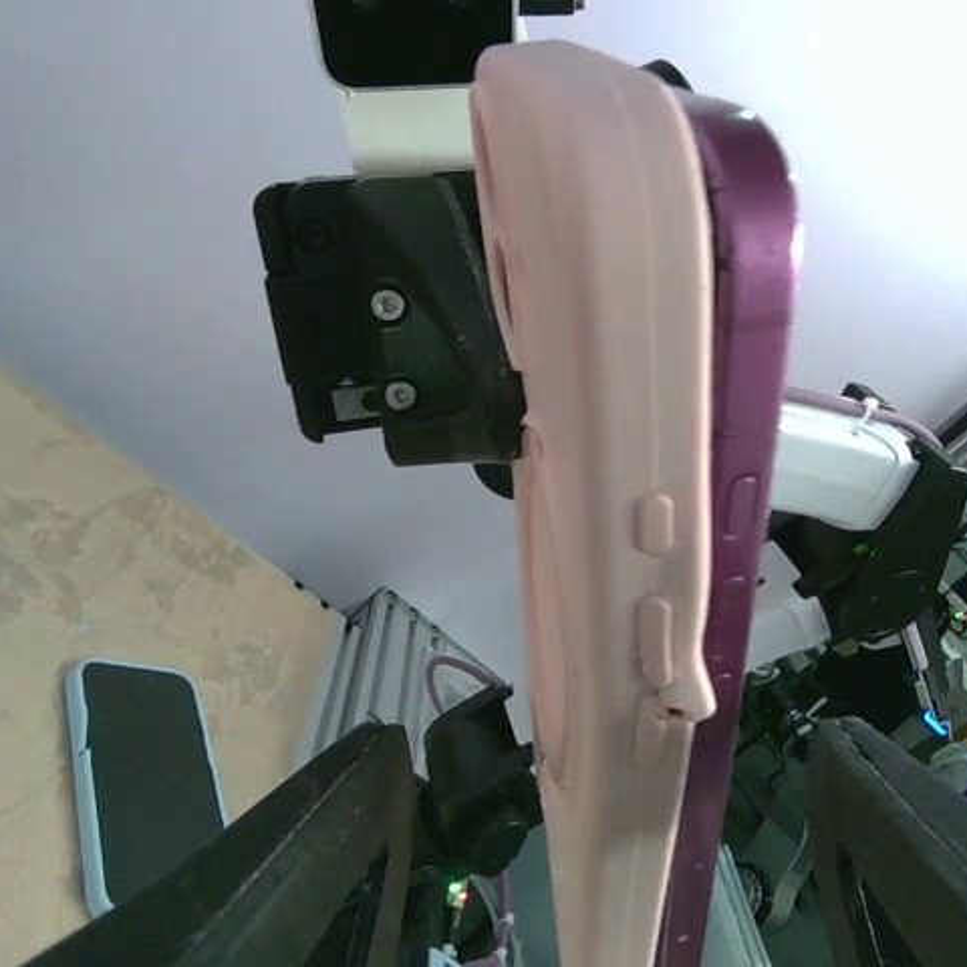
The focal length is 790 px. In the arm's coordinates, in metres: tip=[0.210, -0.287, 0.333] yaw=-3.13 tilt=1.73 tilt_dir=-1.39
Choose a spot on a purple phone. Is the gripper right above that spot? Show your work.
Purple phone: pixel (748, 180)
Where the gripper would land: (607, 764)
Gap right in the image ≈ -0.037 m (as if seen from straight overhead; perspective puts the point's pixel right of the landing spot)
Gap up in the image ≈ -0.020 m (as if seen from straight overhead; perspective puts the point's pixel above the landing spot)
Image right, in the arm's axes = (cos(yaw), sin(yaw)) = (cos(-3.13), sin(-3.13)) = (-1.000, -0.012)
Image up, in the arm's axes = (-sin(yaw), cos(yaw)) = (0.012, -1.000)
Move = gap right · image right + gap up · image up = -0.037 · (-1.000, -0.012) + (-0.020) · (0.012, -1.000) = (0.037, 0.020) m
New position = tip + move = (0.210, -0.287) + (0.037, 0.020) = (0.247, -0.267) m
Distance to move = √(0.037² + 0.020²) = 0.042 m
Lined up (within 0.02 m)? 0.042 ≥ 0.02, so no
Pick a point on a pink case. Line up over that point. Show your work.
Pink case: pixel (591, 190)
Where the gripper would land: (607, 764)
Gap right in the image ≈ -0.045 m
Gap up in the image ≈ -0.021 m (as if seen from straight overhead; perspective puts the point's pixel above the landing spot)
Image right, in the arm's axes = (cos(yaw), sin(yaw)) = (cos(-3.13), sin(-3.13)) = (-1.000, -0.012)
Image up, in the arm's axes = (-sin(yaw), cos(yaw)) = (0.012, -1.000)
Move = gap right · image right + gap up · image up = -0.045 · (-1.000, -0.012) + (-0.021) · (0.012, -1.000) = (0.045, 0.022) m
New position = tip + move = (0.210, -0.287) + (0.045, 0.022) = (0.255, -0.265) m
Distance to move = √(0.045² + 0.022²) = 0.050 m
Lined up to begin with (within 0.02 m)? 0.050 ≥ 0.02, so no
